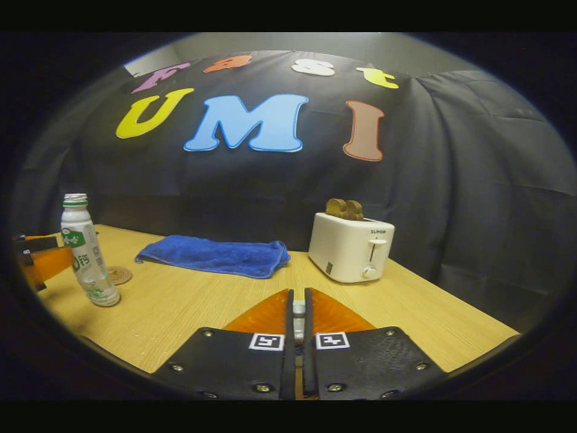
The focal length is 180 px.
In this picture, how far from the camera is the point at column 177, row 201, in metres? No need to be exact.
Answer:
0.48 metres
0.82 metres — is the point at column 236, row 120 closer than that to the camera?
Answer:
yes
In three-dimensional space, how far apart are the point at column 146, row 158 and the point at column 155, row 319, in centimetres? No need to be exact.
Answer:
59 centimetres
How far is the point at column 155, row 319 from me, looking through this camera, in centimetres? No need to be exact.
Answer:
14 centimetres
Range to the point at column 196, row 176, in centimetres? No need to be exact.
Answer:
47 centimetres
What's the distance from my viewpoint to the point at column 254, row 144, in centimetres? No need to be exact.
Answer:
47 centimetres
